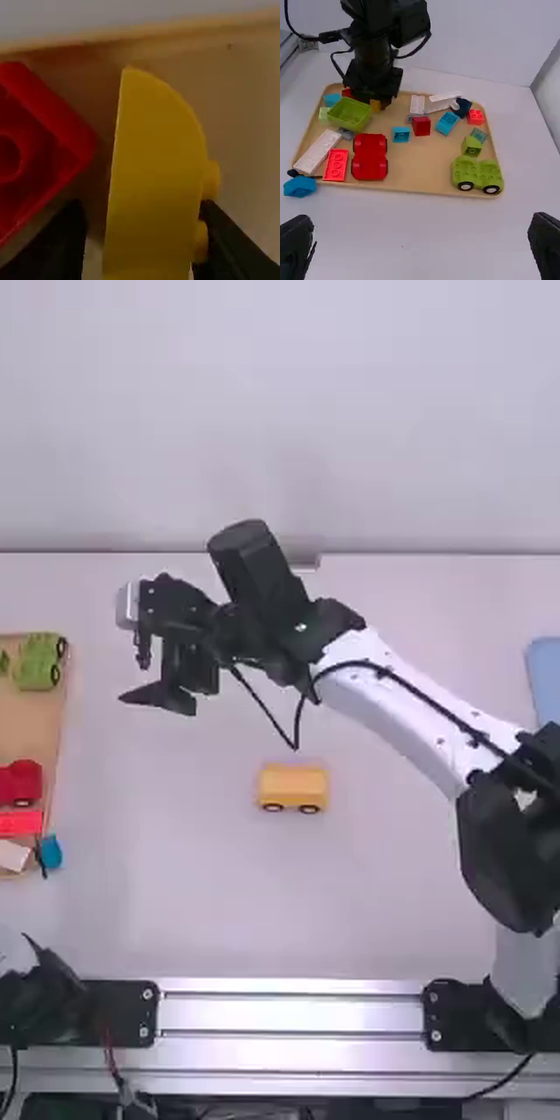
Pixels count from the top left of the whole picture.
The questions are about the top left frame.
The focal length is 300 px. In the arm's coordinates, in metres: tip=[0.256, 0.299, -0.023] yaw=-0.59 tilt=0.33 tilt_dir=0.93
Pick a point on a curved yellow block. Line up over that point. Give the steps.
Curved yellow block: at (154, 185)
Spot straight below the gripper: (139, 212)
Error right in the image ≈ 0.003 m
Error up in the image ≈ 0.019 m
Image right, in the arm's axes = (cos(yaw), sin(yaw)) = (cos(-0.59), sin(-0.59)) = (0.831, -0.556)
Image up, in the arm's axes = (-sin(yaw), cos(yaw)) = (0.556, 0.831)
Move = error right × image right + error up × image up = 0.003 × (0.831, -0.556) + 0.019 × (0.556, 0.831) = (0.013, 0.014) m
Goal = tip + move = (0.256, 0.299) + (0.013, 0.014) = (0.269, 0.313) m
Distance to move = √(0.013² + 0.014²) = 0.019 m
Lined up before the move (within 0.02 m)? 0.019 < 0.02, so yes
